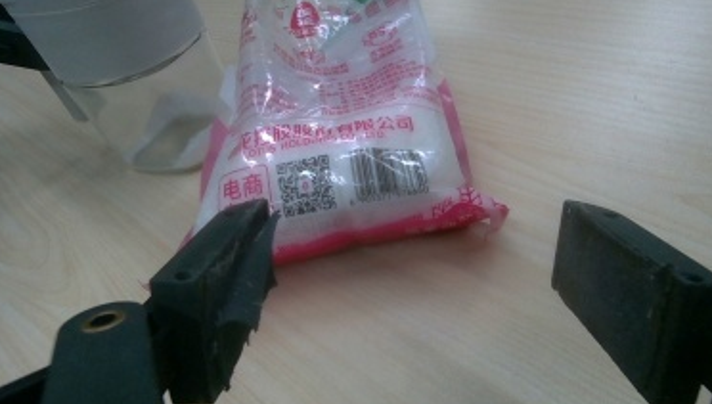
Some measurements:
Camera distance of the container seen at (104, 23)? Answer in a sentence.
In this image, the depth of the container seen at (104, 23) is roughly 7.7 inches.
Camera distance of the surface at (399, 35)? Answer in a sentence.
In this image, the depth of the surface at (399, 35) is roughly 8.8 inches.
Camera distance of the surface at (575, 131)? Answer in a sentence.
In this image, the depth of the surface at (575, 131) is roughly 8.7 inches.
